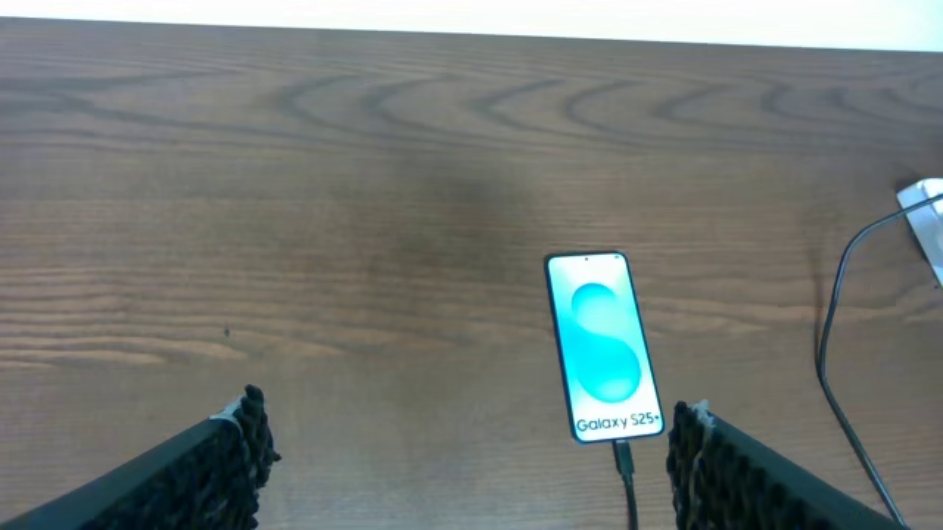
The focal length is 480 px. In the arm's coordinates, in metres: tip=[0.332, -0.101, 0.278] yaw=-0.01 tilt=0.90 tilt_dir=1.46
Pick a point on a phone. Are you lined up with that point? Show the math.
Phone: pixel (604, 348)
Spot straight below the gripper: (423, 471)
Gap right in the image: about 0.144 m
Gap up in the image: about 0.095 m
Image right, in the arm's axes = (cos(yaw), sin(yaw)) = (cos(-0.01), sin(-0.01)) = (1.000, -0.010)
Image up, in the arm's axes = (-sin(yaw), cos(yaw)) = (0.010, 1.000)
Move = gap right * image right + gap up * image up = 0.144 * (1.000, -0.010) + 0.095 * (0.010, 1.000) = (0.145, 0.094) m
New position = tip + move = (0.332, -0.101) + (0.145, 0.094) = (0.477, -0.007) m
Length of the move = sqrt(0.145^2 + 0.094^2) = 0.173 m
Lined up (within 0.02 m)? 0.173 >= 0.02, so no
